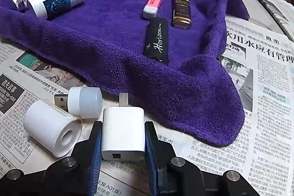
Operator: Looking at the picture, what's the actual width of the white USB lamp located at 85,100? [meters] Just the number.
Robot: 0.021
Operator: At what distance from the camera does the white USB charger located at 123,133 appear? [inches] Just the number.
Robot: 4.0
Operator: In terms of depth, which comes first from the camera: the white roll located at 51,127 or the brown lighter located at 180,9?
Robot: white roll
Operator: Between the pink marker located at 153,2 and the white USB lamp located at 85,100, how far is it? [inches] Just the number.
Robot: 6.1
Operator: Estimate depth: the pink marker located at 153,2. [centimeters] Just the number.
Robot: 21.0
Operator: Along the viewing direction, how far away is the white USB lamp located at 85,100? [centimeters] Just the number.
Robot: 11.7
